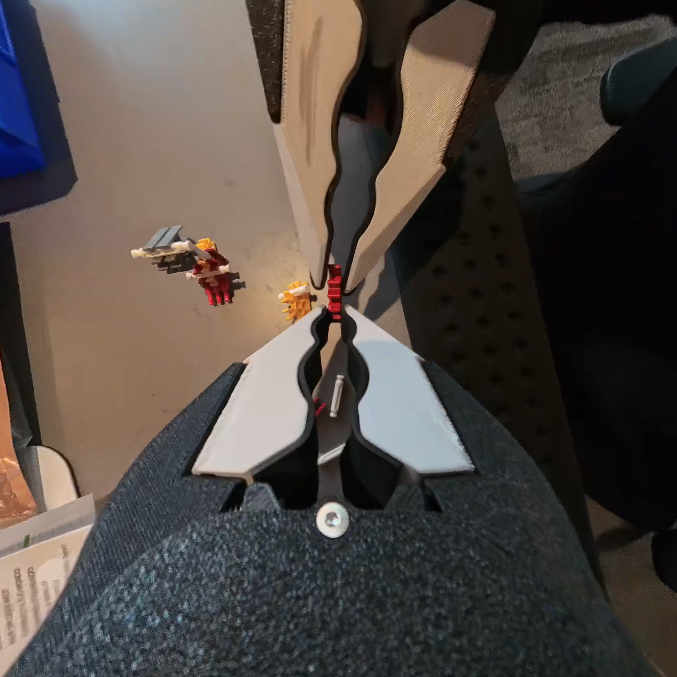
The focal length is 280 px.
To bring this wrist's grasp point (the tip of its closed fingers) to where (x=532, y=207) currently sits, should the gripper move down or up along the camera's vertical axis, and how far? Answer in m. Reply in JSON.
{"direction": "up", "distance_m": 0.119}

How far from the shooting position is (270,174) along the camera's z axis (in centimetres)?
23.0

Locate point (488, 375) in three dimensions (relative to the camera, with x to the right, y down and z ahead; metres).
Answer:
(0.109, 0.027, 0.207)

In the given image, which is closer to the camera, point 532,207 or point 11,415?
point 11,415

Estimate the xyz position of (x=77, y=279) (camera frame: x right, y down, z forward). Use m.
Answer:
(-0.213, -0.049, 0.232)

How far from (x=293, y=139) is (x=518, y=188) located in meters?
0.365

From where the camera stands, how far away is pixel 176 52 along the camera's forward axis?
230 millimetres

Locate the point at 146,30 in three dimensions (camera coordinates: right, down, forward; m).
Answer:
(-0.156, -0.250, 0.231)

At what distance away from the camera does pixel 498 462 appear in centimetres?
6.5

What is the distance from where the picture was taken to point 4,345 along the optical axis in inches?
9.18

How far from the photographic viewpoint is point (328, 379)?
230 millimetres

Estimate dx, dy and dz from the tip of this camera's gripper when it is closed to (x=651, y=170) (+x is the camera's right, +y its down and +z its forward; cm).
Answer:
(19.5, -8.9, 2.5)

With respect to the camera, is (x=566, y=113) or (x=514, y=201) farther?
(x=566, y=113)

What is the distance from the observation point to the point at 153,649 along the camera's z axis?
38 millimetres

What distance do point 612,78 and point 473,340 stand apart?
376 millimetres

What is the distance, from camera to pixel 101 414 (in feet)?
0.762

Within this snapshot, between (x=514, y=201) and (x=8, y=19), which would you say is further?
(x=8, y=19)

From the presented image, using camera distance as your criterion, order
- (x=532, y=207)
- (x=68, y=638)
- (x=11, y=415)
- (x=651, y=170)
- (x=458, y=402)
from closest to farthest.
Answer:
(x=68, y=638) < (x=458, y=402) < (x=651, y=170) < (x=11, y=415) < (x=532, y=207)

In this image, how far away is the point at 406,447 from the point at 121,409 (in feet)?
0.840

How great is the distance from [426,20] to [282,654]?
0.152 m

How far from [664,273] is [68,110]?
44.6 cm

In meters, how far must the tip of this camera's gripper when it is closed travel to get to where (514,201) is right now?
0.165

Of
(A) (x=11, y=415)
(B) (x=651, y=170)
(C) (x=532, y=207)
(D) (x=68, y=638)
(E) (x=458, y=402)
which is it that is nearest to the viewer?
(D) (x=68, y=638)

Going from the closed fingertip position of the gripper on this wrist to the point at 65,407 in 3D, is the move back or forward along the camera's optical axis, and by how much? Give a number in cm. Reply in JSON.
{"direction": "forward", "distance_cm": 8.1}

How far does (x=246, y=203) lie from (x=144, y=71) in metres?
0.137

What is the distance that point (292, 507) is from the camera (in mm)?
227

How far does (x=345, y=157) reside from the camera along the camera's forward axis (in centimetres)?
22.9
